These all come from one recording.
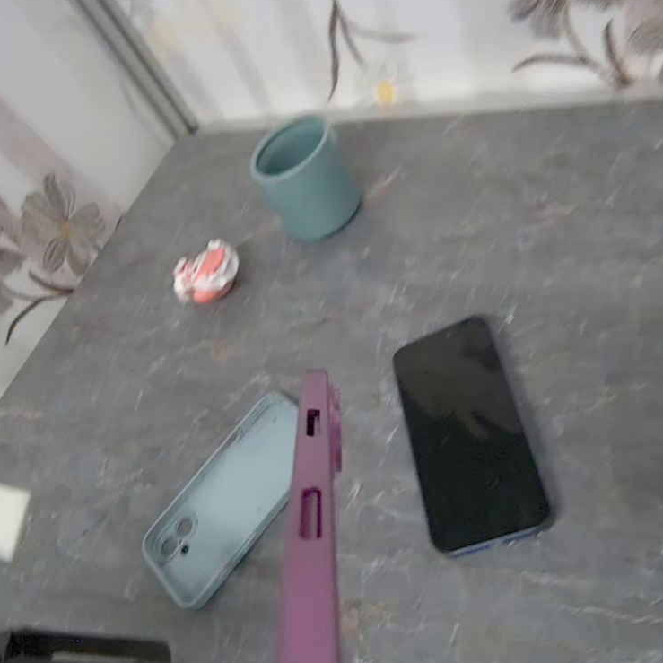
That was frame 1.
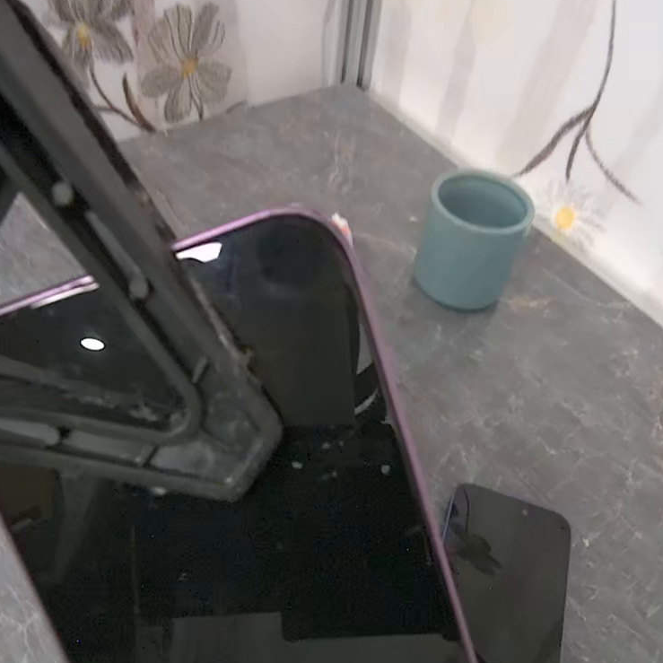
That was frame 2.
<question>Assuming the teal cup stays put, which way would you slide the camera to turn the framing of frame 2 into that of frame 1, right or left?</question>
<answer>right</answer>
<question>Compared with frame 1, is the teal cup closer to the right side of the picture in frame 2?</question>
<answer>yes</answer>
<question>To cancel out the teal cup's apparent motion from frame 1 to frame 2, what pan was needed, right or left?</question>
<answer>right</answer>
